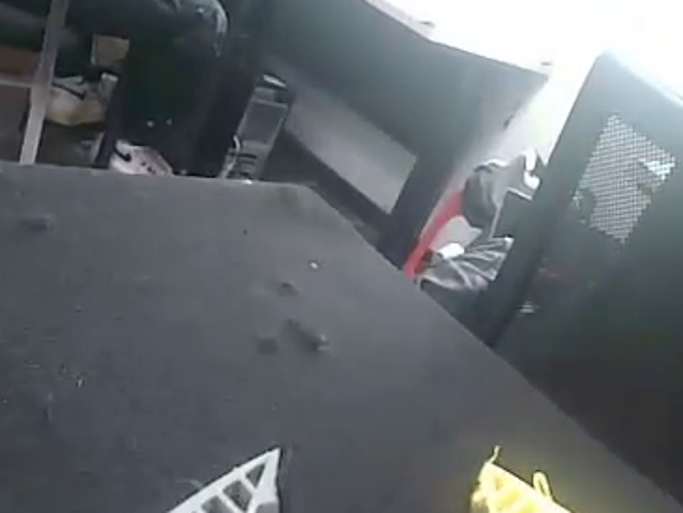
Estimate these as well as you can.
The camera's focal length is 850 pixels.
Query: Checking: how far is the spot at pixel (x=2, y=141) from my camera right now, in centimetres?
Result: approximately 205.2 centimetres
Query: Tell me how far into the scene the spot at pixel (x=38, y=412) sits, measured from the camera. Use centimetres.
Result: approximately 31.0 centimetres
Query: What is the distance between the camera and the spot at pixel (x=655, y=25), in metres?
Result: approximately 1.819 metres
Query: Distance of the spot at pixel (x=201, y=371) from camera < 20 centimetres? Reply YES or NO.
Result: NO
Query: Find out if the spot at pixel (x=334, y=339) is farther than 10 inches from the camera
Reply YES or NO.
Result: YES
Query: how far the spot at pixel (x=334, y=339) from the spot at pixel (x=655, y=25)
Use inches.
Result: approximately 63.9 inches
